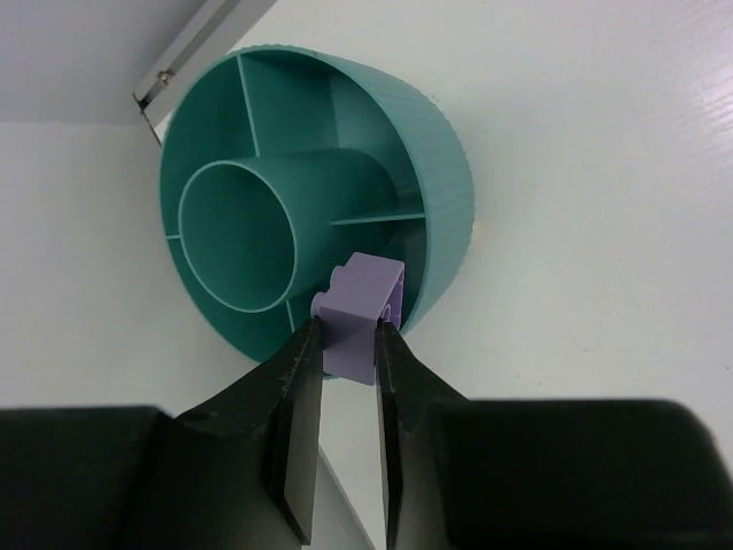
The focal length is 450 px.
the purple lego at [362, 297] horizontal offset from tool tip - 0.4cm right
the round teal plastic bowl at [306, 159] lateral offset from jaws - 2.1cm left
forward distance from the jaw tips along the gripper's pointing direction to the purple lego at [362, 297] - 0.8cm
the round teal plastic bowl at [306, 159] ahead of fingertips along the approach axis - 8.5cm
